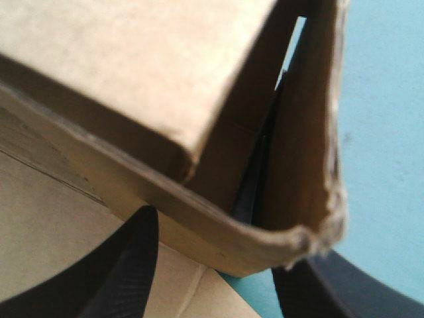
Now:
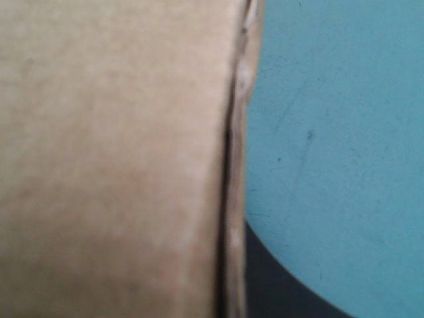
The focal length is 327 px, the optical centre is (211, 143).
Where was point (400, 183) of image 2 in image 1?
out of view
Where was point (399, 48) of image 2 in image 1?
out of view
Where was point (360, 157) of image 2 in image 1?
[407, 172]
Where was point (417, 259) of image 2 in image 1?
out of view
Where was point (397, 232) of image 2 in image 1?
out of view
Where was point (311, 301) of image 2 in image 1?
on the gripper
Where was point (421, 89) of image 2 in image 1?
out of view
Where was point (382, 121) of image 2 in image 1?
out of view
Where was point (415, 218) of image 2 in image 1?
out of view
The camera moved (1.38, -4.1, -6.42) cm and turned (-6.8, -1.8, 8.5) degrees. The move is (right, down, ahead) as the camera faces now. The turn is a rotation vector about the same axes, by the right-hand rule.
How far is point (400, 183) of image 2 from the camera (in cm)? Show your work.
In image 1: out of view, so can't triangulate
Depth ≈ 28.7 cm
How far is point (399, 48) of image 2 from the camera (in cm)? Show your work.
In image 1: out of view, so can't triangulate
Depth ≈ 32.2 cm
